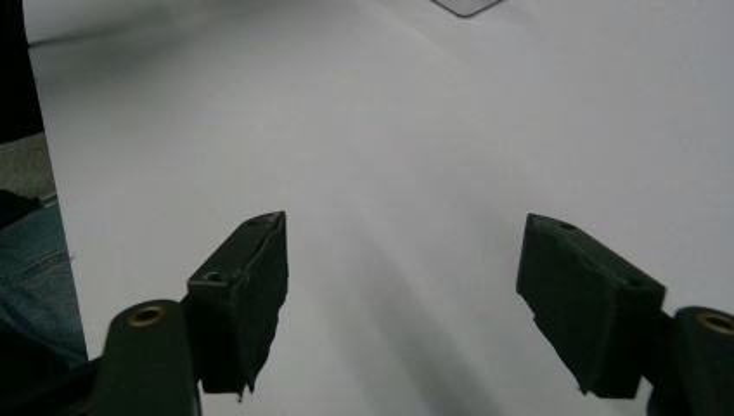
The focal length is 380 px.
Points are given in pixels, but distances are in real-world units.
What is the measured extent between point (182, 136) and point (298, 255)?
0.438 ft

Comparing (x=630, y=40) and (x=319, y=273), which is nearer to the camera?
(x=319, y=273)

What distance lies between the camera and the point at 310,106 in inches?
9.97

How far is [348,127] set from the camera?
237mm

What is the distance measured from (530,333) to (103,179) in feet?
0.871

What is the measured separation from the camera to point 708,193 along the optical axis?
179 mm

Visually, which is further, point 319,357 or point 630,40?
point 630,40

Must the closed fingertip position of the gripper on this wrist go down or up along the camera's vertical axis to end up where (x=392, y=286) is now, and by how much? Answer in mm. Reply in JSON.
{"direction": "down", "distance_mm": 30}

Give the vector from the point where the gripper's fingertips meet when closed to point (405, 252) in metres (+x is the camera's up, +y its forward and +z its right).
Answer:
(-0.015, 0.072, 0.010)

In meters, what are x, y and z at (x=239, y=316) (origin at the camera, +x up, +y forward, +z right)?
(-0.020, 0.069, -0.023)

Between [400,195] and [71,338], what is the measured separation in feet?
0.968

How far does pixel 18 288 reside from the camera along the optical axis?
30.0 centimetres

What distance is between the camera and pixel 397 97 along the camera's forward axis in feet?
0.807

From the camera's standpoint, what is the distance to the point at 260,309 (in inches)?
3.13

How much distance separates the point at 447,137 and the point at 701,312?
0.549ft

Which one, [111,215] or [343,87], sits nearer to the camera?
[111,215]

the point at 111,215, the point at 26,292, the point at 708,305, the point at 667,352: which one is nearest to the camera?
the point at 667,352

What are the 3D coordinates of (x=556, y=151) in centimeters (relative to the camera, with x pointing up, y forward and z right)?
(3.1, 20.5, 10.4)

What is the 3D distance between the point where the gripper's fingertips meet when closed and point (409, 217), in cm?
8.4

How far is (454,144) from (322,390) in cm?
14.5

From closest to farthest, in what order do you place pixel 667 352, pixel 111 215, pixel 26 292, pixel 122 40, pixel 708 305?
pixel 667 352, pixel 708 305, pixel 111 215, pixel 26 292, pixel 122 40

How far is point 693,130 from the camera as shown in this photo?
200 millimetres

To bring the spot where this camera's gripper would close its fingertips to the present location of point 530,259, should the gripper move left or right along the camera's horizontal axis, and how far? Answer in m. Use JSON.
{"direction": "right", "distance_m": 0.033}

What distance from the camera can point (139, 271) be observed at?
200mm

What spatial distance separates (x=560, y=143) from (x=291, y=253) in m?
0.158

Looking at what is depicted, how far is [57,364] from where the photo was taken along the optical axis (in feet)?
0.907

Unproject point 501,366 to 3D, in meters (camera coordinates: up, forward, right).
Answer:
(-0.064, 0.151, 0.054)
